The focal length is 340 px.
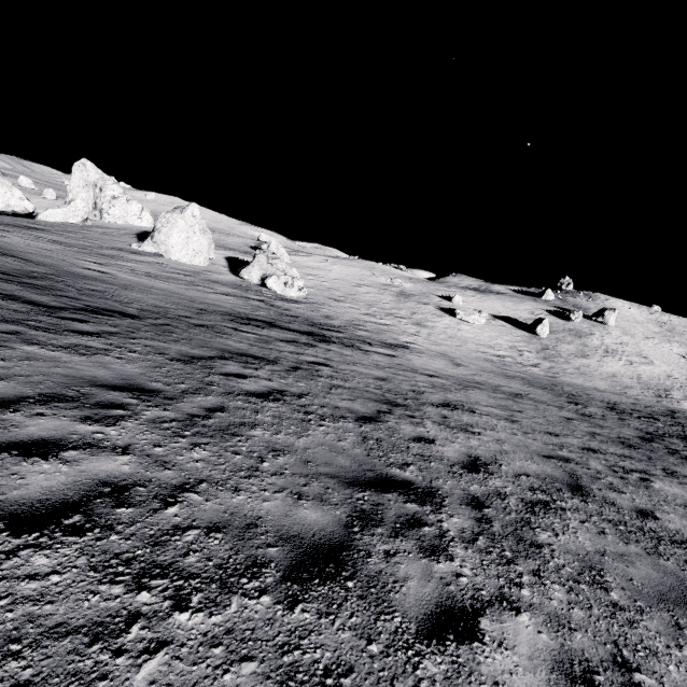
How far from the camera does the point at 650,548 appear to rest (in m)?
5.02

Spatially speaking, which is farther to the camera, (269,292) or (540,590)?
(269,292)

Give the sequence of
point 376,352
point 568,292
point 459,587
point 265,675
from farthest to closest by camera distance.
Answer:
point 568,292, point 376,352, point 459,587, point 265,675

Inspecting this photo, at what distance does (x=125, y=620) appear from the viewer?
211cm

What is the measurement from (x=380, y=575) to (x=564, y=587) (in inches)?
84.0

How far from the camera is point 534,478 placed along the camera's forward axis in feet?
21.2

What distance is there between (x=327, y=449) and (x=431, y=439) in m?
2.67

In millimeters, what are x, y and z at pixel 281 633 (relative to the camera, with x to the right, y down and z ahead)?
(-414, 1939, 2303)

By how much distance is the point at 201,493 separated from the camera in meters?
3.43

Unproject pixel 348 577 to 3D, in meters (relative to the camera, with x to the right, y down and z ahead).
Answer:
(0.04, 1.99, 2.93)

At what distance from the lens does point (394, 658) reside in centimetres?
235

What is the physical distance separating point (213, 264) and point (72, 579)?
30784mm

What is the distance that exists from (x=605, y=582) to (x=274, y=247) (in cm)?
4149

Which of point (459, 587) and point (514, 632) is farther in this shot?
point (459, 587)

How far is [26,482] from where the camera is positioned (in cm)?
291

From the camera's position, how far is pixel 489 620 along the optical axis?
2903 millimetres

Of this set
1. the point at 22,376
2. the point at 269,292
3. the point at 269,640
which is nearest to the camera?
the point at 269,640

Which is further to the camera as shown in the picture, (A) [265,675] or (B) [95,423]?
(B) [95,423]

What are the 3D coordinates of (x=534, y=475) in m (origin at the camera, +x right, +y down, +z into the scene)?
(3.67, 2.53, 6.62)

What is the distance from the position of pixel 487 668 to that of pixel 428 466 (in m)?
3.20

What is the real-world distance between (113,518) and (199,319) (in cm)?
1026

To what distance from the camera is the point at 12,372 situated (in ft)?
15.4

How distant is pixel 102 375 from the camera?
5.46m
